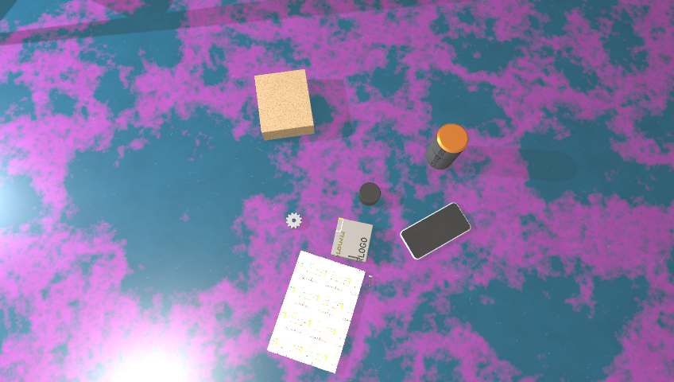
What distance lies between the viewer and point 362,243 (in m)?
0.924

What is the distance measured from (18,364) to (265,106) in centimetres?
73.7

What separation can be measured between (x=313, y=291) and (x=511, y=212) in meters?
0.482

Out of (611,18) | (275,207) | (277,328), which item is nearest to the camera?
(277,328)

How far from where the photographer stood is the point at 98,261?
0.931m

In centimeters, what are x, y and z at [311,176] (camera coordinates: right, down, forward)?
(-5.8, -3.4, 99.0)

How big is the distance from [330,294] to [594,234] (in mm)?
611

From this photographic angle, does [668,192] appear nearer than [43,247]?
No

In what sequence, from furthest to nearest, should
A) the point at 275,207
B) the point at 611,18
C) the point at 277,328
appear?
1. the point at 611,18
2. the point at 275,207
3. the point at 277,328

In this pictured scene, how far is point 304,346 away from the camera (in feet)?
2.905

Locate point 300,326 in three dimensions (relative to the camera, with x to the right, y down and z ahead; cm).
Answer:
(-7.5, 28.3, 89.5)

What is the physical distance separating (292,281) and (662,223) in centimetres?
84.9

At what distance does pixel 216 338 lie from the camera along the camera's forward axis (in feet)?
2.937

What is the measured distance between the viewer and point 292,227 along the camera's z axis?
94.8cm

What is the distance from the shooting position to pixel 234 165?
3.259ft

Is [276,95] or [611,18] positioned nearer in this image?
[276,95]

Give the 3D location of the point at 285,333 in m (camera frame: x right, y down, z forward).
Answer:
(-0.107, 0.295, 0.892)

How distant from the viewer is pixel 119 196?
3.178ft

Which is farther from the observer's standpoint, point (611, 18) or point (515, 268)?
point (611, 18)

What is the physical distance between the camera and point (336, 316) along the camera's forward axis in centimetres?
90.2

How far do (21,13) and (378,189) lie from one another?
1006 mm

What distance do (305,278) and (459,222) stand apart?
14.34 inches

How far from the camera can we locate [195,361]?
0.883 m
